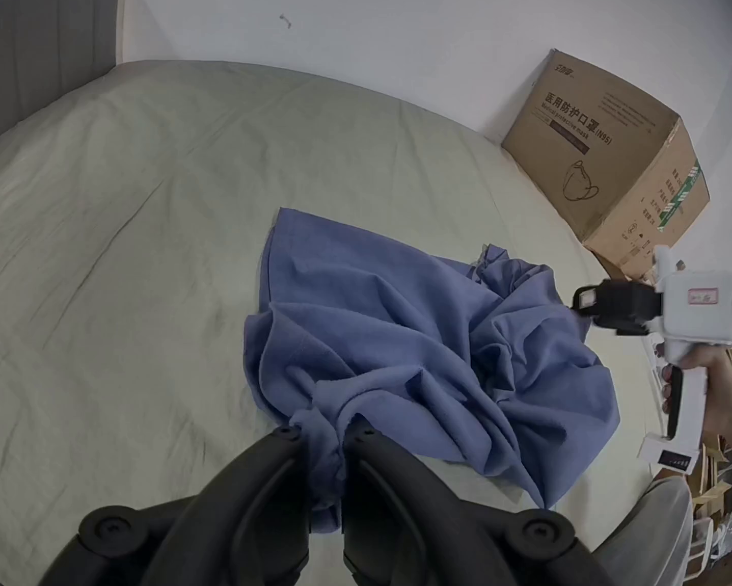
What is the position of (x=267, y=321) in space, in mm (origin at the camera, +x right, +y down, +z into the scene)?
(-65, 19, 183)

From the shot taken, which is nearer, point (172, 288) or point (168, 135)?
point (172, 288)

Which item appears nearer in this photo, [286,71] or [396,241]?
[396,241]

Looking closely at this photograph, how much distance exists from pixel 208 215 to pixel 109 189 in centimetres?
13.5

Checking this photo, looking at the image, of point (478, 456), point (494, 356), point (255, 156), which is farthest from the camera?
point (255, 156)

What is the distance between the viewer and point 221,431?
5.81 inches

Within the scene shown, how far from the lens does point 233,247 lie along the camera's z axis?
9.22 inches

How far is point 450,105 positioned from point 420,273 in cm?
97.1

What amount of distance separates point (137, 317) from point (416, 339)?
0.204 metres

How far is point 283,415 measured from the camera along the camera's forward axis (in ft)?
0.533

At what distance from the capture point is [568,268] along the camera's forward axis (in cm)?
49.6

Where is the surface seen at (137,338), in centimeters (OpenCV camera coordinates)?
(-15.6, 3.2, 15.7)

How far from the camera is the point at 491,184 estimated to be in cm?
59.3

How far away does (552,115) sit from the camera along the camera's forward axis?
773 mm

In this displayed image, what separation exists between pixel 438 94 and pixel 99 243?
43.11 inches

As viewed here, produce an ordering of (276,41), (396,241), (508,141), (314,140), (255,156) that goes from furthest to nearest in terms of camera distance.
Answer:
1. (508,141)
2. (276,41)
3. (314,140)
4. (255,156)
5. (396,241)

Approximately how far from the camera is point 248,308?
0.206m

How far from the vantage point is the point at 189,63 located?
59.4 cm

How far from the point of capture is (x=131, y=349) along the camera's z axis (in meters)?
0.150

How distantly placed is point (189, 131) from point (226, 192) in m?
0.178

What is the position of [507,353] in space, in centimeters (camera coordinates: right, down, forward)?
(11.8, 5.0, 22.2)

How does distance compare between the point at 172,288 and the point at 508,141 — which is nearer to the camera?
the point at 172,288

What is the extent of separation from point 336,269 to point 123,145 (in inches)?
13.90
